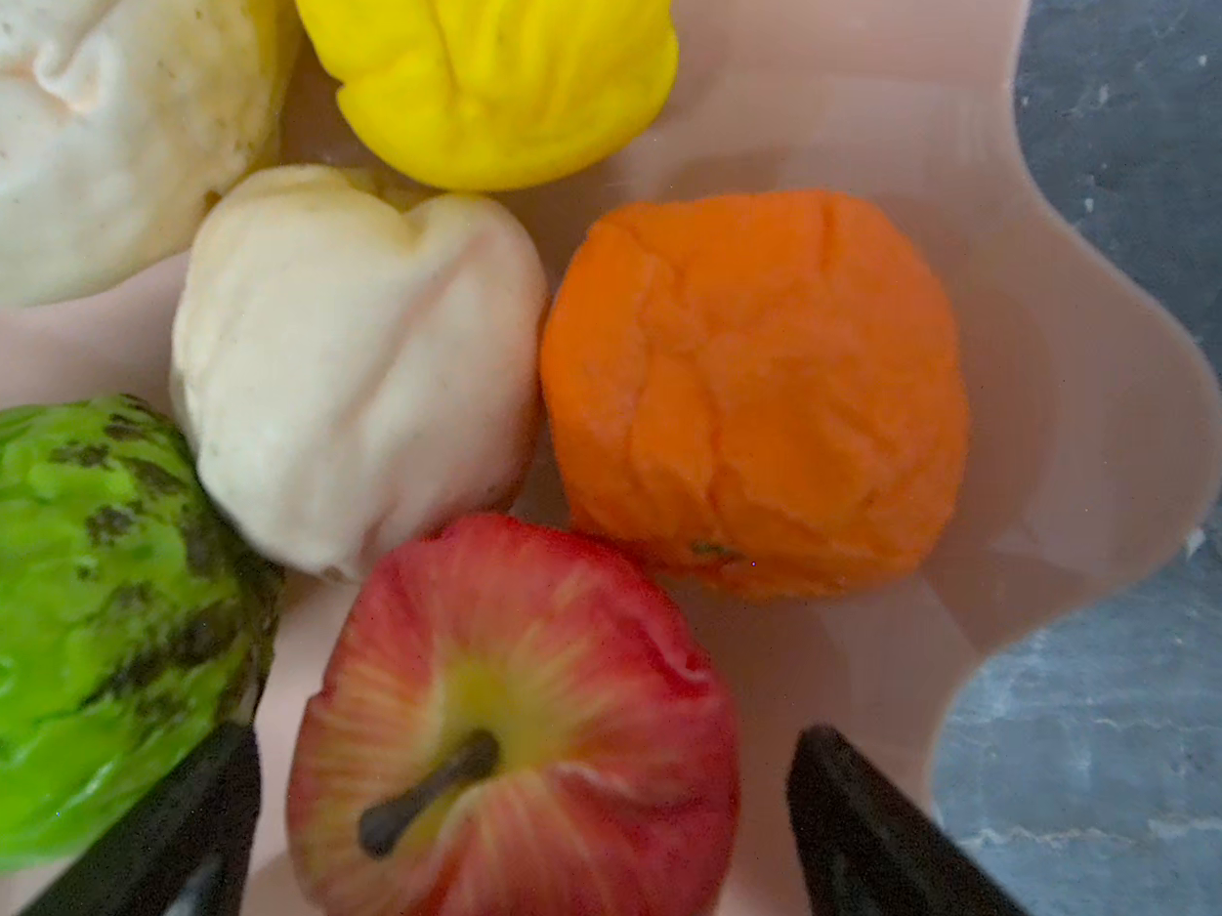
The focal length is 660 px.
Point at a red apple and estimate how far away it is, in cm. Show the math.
Location: (514, 707)
Edge pixels: (297, 739), (737, 739)
Size in pixels = 737 − 297 = 440 px
Real size ≈ 5.6 cm
Depth = focal length × real size ÷ size in pixels = 660 × 5.6 ÷ 440 = 8.4 cm
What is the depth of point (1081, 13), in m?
0.16
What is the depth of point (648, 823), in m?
0.07
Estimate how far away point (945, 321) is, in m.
0.09
